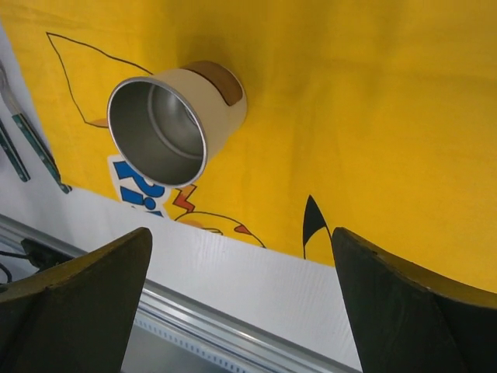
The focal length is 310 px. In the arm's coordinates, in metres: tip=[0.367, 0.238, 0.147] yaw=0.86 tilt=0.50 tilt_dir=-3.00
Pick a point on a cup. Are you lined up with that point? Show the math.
Cup: pixel (173, 118)
Where the gripper would land: (300, 139)
Gap right in the picture ≈ -0.098 m
Gap up in the picture ≈ 0.014 m
Picture right, in the arm's axes = (cos(yaw), sin(yaw)) = (cos(0.86), sin(0.86)) = (0.652, 0.758)
Picture up, in the arm's axes = (-sin(yaw), cos(yaw)) = (-0.758, 0.652)
Move = gap right × picture right + gap up × picture up = -0.098 × (0.652, 0.758) + 0.014 × (-0.758, 0.652) = (-0.075, -0.065) m
Target = tip + move = (0.367, 0.238) + (-0.075, -0.065) = (0.292, 0.173) m
Distance to move = √((-0.075)² + (-0.065)²) = 0.099 m
Lined up (within 0.02 m)? 0.099 ≥ 0.02, so no
